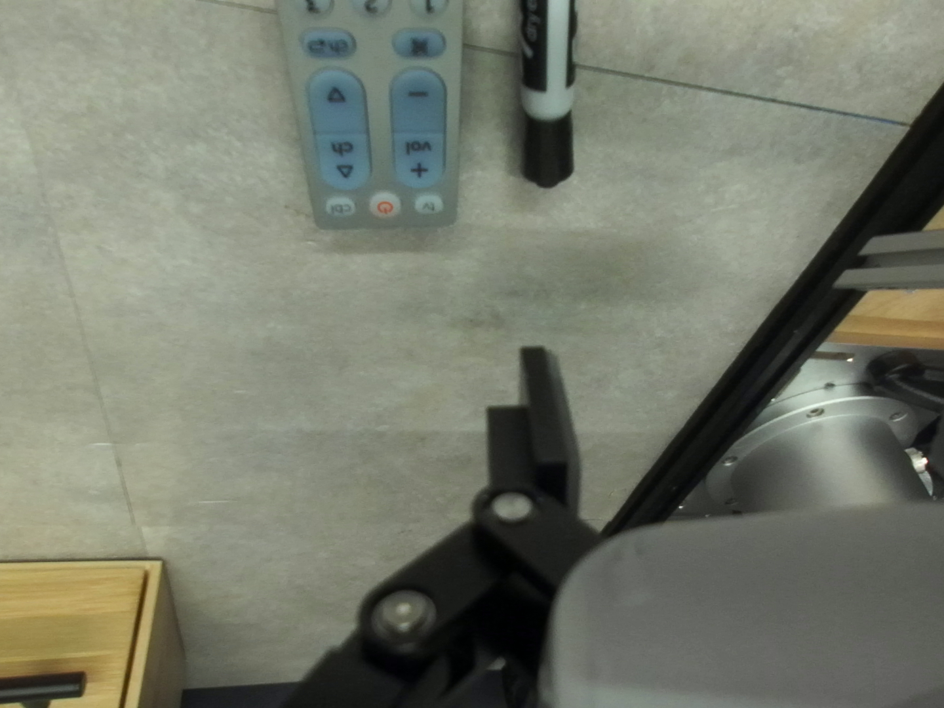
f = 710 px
Would shifting the remote a little to the right in the picture bring it closer to the black cap at 548,134 there?
Answer:
yes
False or true: from the camera, it is false that the black cap at 548,134 is left of the remote?
Answer:
true
